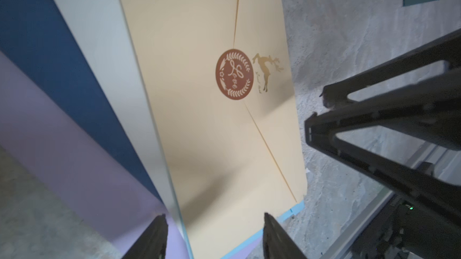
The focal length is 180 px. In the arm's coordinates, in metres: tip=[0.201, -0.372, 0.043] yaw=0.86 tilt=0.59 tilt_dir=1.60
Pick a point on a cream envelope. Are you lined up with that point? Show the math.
Cream envelope: at (202, 2)
Where the gripper would land: (196, 193)
Error right in the picture ≈ 0.002 m
Error up in the picture ≈ 0.115 m
Picture right, in the arm's axes = (cos(yaw), sin(yaw)) = (cos(0.86), sin(0.86)) = (0.652, 0.758)
Picture up, in the arm's axes = (-sin(yaw), cos(yaw)) = (-0.758, 0.652)
Move = error right * picture right + error up * picture up = 0.002 * (0.652, 0.758) + 0.115 * (-0.758, 0.652) = (-0.086, 0.076) m
New position = tip + move = (0.201, -0.372) + (-0.086, 0.076) = (0.115, -0.296) m
Distance to move = sqrt((-0.086)^2 + 0.076^2) = 0.115 m
Lined up (within 0.02 m)? 0.115 >= 0.02, so no
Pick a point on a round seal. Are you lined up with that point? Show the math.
Round seal: at (234, 68)
Where the gripper would land: (196, 193)
Error right in the picture ≈ 0.027 m
Error up in the picture ≈ 0.081 m
Picture right, in the arm's axes = (cos(yaw), sin(yaw)) = (cos(0.86), sin(0.86)) = (0.652, 0.758)
Picture up, in the arm's axes = (-sin(yaw), cos(yaw)) = (-0.758, 0.652)
Move = error right * picture right + error up * picture up = 0.027 * (0.652, 0.758) + 0.081 * (-0.758, 0.652) = (-0.044, 0.073) m
New position = tip + move = (0.201, -0.372) + (-0.044, 0.073) = (0.157, -0.299) m
Distance to move = sqrt((-0.044)^2 + 0.073^2) = 0.085 m
Lined up (within 0.02 m)? 0.085 >= 0.02, so no
